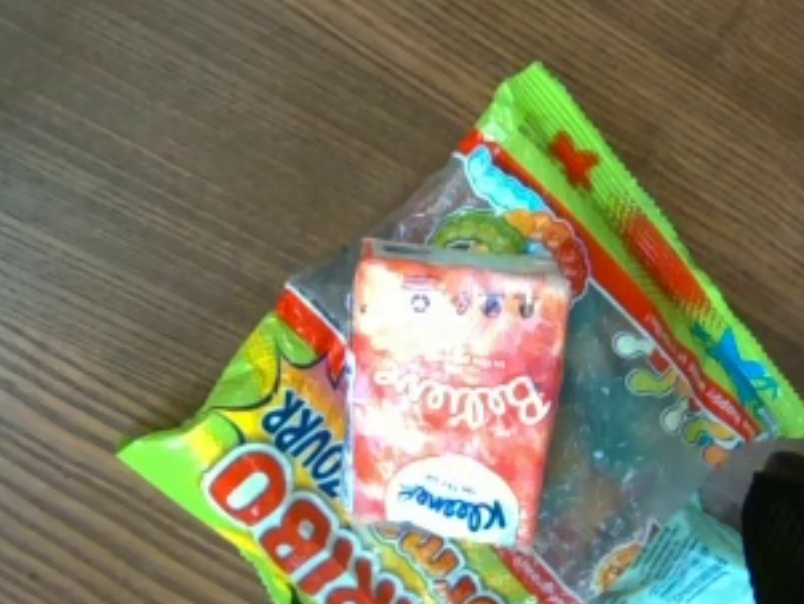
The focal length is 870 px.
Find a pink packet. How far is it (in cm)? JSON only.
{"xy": [458, 311], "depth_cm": 21.1}
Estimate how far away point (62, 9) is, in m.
0.25
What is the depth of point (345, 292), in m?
0.26
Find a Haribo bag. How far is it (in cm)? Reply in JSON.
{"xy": [404, 599], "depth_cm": 25.3}
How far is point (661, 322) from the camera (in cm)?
24.2
